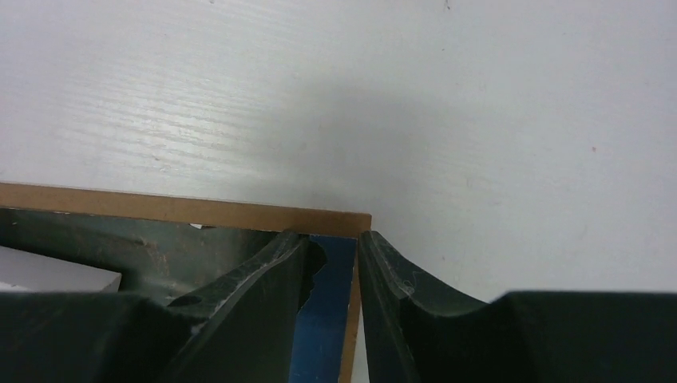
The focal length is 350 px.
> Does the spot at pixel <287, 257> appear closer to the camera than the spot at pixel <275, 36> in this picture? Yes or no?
Yes.
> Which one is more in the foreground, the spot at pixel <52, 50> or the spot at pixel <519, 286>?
spot at pixel <52, 50>
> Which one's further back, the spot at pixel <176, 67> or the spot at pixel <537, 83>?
spot at pixel <537, 83>
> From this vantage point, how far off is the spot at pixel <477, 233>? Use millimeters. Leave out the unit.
162
